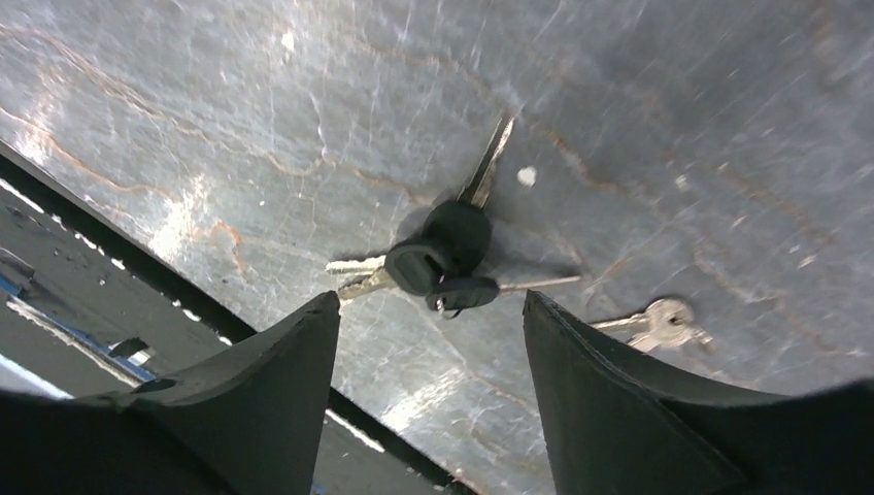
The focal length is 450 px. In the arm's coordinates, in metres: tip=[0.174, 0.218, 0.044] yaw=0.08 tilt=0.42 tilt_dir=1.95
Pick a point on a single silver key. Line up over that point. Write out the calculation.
Single silver key: pixel (660, 319)
Going straight down, the gripper lands at: (440, 265)
Error right in the image ≈ 0.092 m
Error up in the image ≈ -0.029 m
Image right, in the arm's axes = (cos(yaw), sin(yaw)) = (cos(0.08), sin(0.08)) = (0.997, 0.080)
Image up, in the arm's axes = (-sin(yaw), cos(yaw)) = (-0.080, 0.997)
Move = error right * image right + error up * image up = 0.092 * (0.997, 0.080) + (-0.029) * (-0.080, 0.997) = (0.094, -0.022) m
Goal = tip + move = (0.174, 0.218) + (0.094, -0.022) = (0.268, 0.196) m
Distance to move = sqrt(0.094^2 + (-0.022)^2) = 0.097 m
Lined up to begin with (within 0.02 m)? 0.097 >= 0.02, so no
